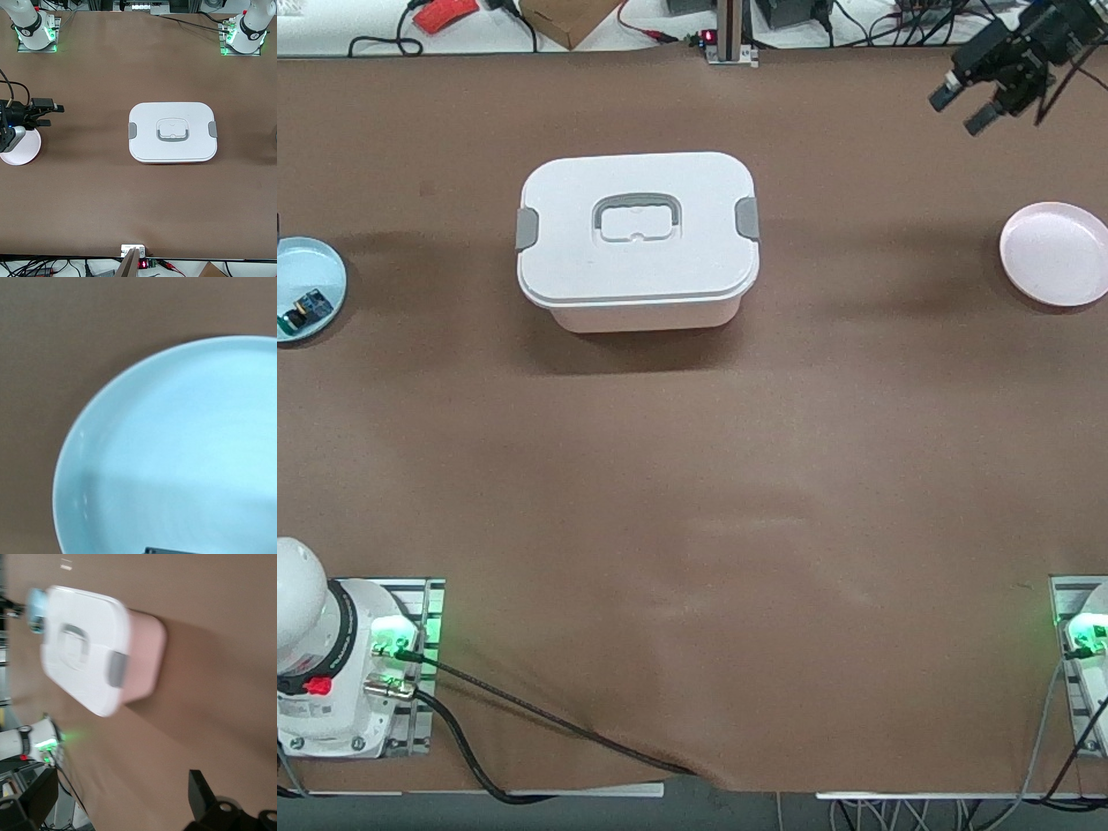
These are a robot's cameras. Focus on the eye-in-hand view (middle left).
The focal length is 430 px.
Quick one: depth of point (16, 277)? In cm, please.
20.2 centimetres
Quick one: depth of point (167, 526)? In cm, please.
21.9 centimetres
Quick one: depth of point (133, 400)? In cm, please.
19.9 centimetres
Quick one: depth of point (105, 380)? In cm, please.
20.6 centimetres
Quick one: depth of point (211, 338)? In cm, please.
17.3 centimetres
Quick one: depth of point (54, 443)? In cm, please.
22.4 centimetres
